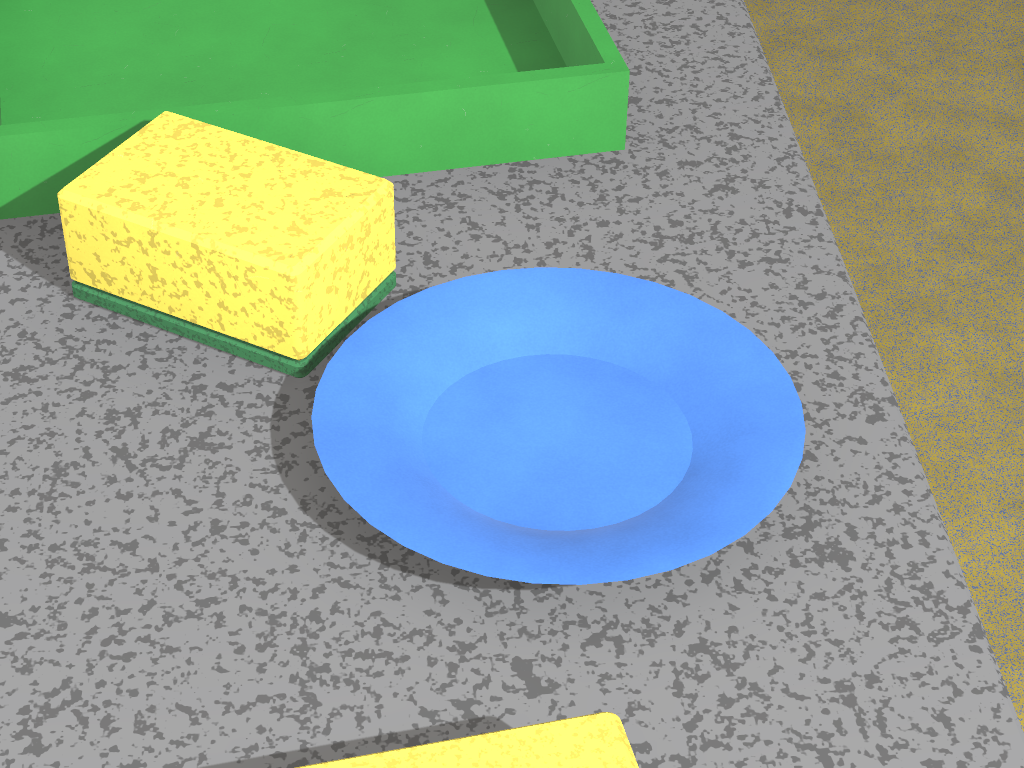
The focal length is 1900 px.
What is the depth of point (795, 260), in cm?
62.6
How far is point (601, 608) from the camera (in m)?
0.500
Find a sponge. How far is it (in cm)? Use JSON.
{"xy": [231, 241], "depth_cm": 55.8}
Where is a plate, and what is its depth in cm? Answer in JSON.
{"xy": [558, 426], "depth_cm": 55.2}
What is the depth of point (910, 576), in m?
0.512
